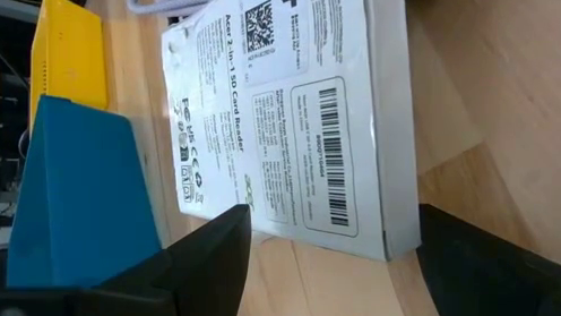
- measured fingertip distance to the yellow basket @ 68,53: 0.395 meters
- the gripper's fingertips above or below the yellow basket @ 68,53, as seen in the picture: below
